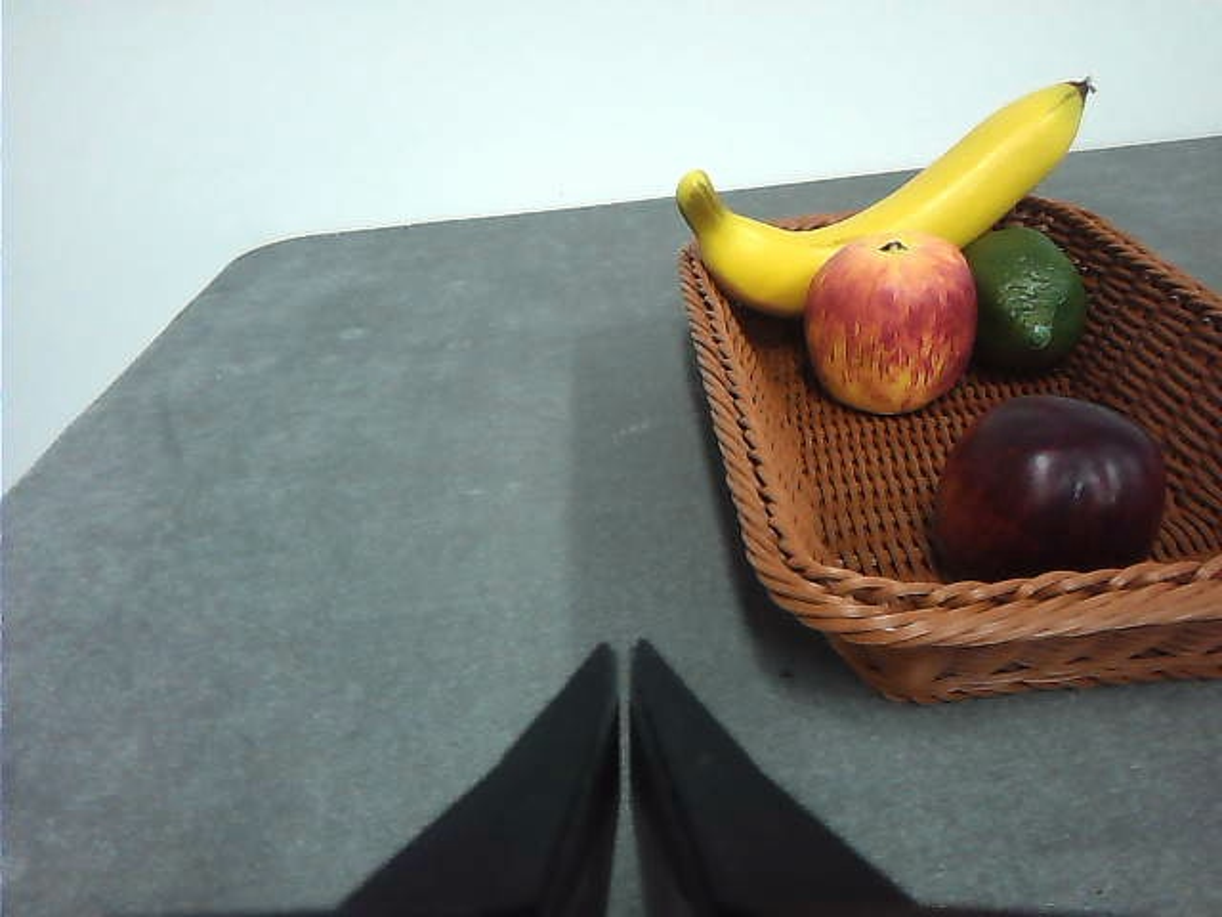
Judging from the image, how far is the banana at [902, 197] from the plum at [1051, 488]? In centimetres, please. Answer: around 20.4 cm
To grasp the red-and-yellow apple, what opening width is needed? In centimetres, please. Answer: around 6.7 cm
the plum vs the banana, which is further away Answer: the banana
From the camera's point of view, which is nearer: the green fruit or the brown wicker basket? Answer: the brown wicker basket
